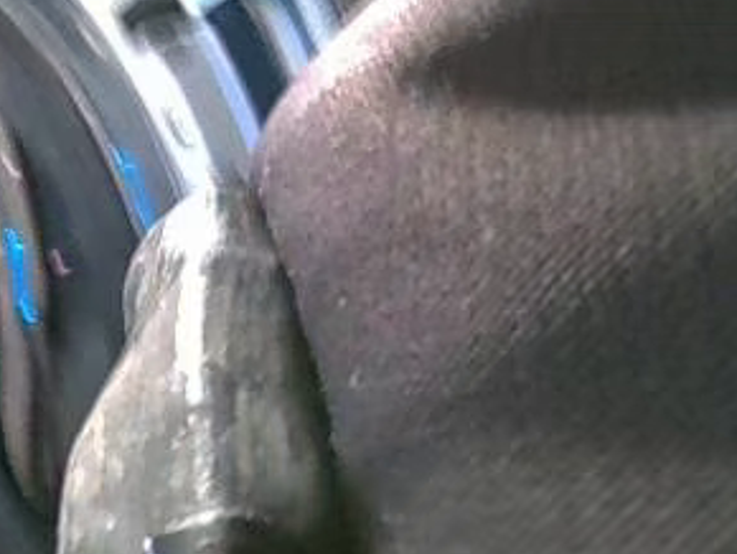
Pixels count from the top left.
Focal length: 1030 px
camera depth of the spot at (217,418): 6 centimetres.
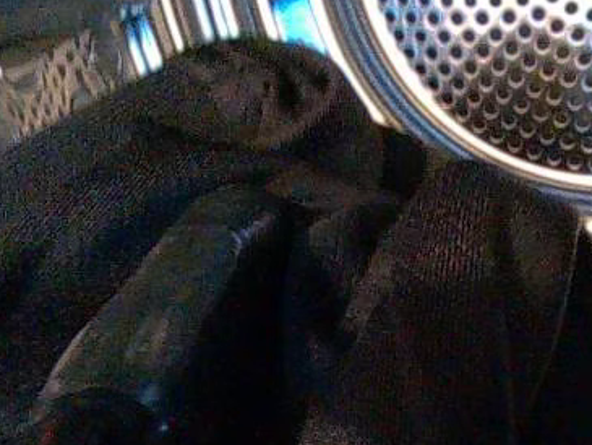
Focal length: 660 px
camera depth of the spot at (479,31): 41 centimetres.
